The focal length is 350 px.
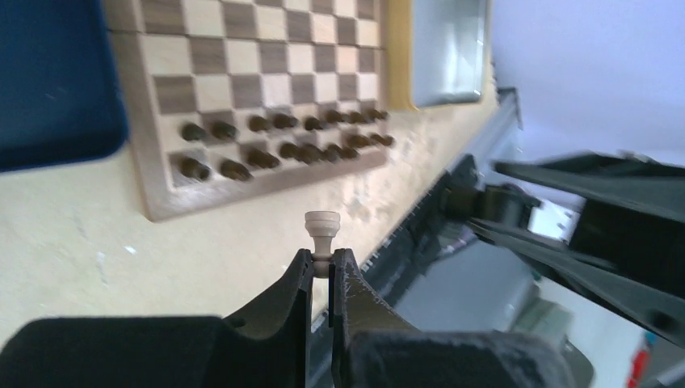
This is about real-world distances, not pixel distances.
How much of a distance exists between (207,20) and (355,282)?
26.9 centimetres

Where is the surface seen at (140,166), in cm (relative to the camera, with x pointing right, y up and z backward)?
(-16.1, 2.4, -26.8)

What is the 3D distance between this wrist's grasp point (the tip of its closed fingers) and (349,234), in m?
0.33

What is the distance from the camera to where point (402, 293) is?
57.7 cm

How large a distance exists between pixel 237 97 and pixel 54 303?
21.9cm

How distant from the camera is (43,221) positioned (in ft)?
0.83

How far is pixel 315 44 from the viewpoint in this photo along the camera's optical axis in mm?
351

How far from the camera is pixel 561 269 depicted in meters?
0.15

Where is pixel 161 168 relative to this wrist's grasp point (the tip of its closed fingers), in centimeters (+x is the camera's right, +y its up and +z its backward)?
(-14.2, 4.8, -13.0)

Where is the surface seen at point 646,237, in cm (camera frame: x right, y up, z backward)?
(14.5, -1.9, -16.6)

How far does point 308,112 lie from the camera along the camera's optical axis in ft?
1.18

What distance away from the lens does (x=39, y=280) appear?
10.19 inches

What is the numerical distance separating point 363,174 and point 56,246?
32.9 cm

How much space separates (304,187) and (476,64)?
13.31 inches

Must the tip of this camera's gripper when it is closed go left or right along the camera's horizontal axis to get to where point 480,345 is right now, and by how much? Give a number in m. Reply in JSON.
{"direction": "right", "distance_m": 0.020}

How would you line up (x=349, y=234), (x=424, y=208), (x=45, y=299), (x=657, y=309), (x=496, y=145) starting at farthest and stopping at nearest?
(x=496, y=145)
(x=424, y=208)
(x=349, y=234)
(x=45, y=299)
(x=657, y=309)

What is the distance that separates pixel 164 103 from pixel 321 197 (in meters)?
0.21

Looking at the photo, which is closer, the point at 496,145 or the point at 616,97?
the point at 616,97

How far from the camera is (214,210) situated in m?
0.34

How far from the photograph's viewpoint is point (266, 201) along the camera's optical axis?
37.8 centimetres

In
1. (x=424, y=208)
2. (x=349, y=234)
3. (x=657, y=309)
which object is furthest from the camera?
(x=424, y=208)

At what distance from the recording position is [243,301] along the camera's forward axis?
383 mm

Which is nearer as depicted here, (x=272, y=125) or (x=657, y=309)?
(x=657, y=309)

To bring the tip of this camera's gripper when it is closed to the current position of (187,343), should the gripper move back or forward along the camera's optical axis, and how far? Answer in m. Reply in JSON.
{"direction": "back", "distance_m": 0.116}

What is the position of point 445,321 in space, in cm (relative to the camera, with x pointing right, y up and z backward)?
(19.6, -24.7, -69.1)

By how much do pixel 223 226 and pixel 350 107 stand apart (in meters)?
0.19

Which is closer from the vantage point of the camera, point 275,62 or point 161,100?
point 161,100
